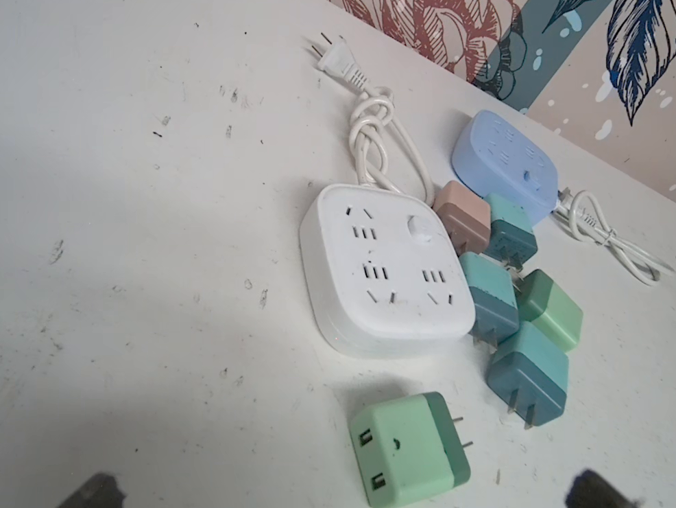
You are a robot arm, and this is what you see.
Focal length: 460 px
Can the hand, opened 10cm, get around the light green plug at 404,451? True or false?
True.
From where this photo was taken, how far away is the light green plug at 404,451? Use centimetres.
20.7cm.
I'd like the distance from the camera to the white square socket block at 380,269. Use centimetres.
25.8cm.
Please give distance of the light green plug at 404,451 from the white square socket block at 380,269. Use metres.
0.088m.
